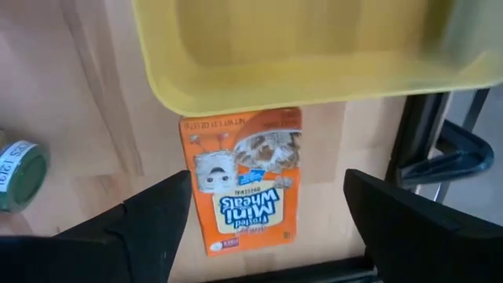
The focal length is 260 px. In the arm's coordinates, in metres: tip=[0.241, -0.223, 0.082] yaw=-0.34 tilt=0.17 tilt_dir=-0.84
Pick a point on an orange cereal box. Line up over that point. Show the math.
Orange cereal box: at (241, 146)
Going straight down, the gripper lands at: (245, 113)
Gap right in the picture ≈ -0.008 m
Gap up in the picture ≈ -0.008 m
Picture right, in the arm's axes = (cos(yaw), sin(yaw)) = (cos(-0.34), sin(-0.34)) = (0.943, -0.333)
Picture up, in the arm's axes = (-sin(yaw), cos(yaw)) = (0.333, 0.943)
Move = gap right · picture right + gap up · picture up = -0.008 · (0.943, -0.333) + (-0.008) · (0.333, 0.943) = (-0.010, -0.005) m
Goal = tip + move = (0.241, -0.223) + (-0.010, -0.005) = (0.231, -0.228) m
Length of the move = √((-0.010)² + (-0.005)²) = 0.011 m
Lined up already (within 0.02 m)? 0.011 < 0.02, so yes
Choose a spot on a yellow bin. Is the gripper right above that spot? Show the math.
Yellow bin: at (244, 55)
Going straight down, the gripper lands at: (245, 113)
Gap right in the picture ≈ -0.001 m
Gap up in the picture ≈ 0.042 m
Picture right, in the arm's axes = (cos(yaw), sin(yaw)) = (cos(-0.34), sin(-0.34)) = (0.943, -0.333)
Picture up, in the arm's axes = (-sin(yaw), cos(yaw)) = (0.333, 0.943)
Move = gap right · picture right + gap up · picture up = -0.001 · (0.943, -0.333) + 0.042 · (0.333, 0.943) = (0.013, 0.040) m
Goal = tip + move = (0.241, -0.223) + (0.013, 0.040) = (0.254, -0.183) m
Length of the move = √(0.013² + 0.040²) = 0.042 m
Lined up (within 0.02 m)? 0.042 ≥ 0.02, so no
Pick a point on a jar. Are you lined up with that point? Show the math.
Jar: at (23, 156)
Going straight down, the gripper lands at: (245, 113)
Gap right in the picture ≈ -0.142 m
Gap up in the picture ≈ -0.012 m
Picture right, in the arm's axes = (cos(yaw), sin(yaw)) = (cos(-0.34), sin(-0.34)) = (0.943, -0.333)
Picture up, in the arm's axes = (-sin(yaw), cos(yaw)) = (0.333, 0.943)
Move = gap right · picture right + gap up · picture up = -0.142 · (0.943, -0.333) + (-0.012) · (0.333, 0.943) = (-0.138, 0.036) m
Goal = tip + move = (0.241, -0.223) + (-0.138, 0.036) = (0.103, -0.187) m
Length of the move = √((-0.138)² + 0.036²) = 0.143 m
Lined up (within 0.02 m)? 0.143 ≥ 0.02, so no
